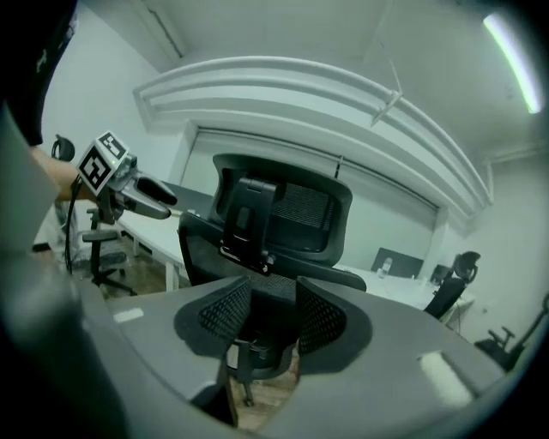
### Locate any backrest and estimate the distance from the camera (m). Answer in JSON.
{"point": [283, 210], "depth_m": 0.238}

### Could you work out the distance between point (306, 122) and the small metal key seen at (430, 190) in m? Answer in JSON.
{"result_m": null}

